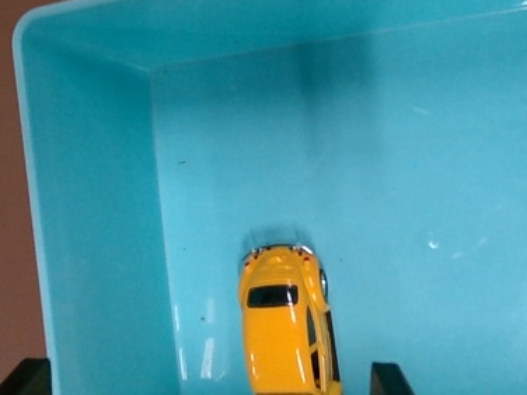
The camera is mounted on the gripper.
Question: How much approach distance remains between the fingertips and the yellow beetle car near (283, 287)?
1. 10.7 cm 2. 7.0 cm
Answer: 1

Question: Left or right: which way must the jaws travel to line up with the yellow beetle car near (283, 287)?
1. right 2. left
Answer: 1

